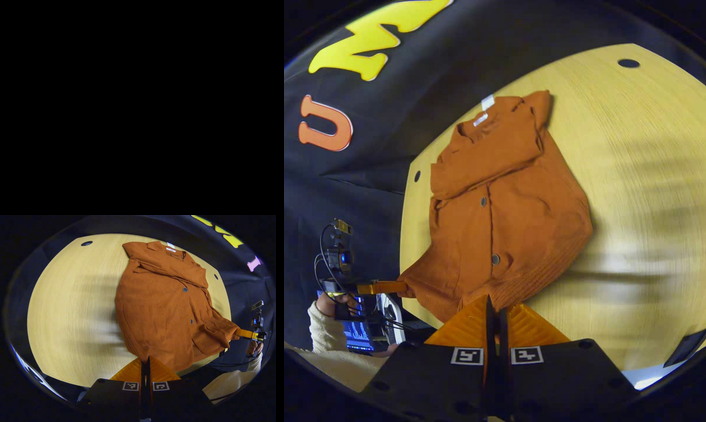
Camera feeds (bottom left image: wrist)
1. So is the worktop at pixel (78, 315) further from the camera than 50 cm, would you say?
No
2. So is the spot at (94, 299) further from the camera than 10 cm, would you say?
Yes
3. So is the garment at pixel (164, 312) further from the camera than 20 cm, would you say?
Yes
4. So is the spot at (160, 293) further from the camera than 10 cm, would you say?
Yes
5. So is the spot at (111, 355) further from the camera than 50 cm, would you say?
No
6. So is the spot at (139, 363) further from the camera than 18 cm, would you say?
No
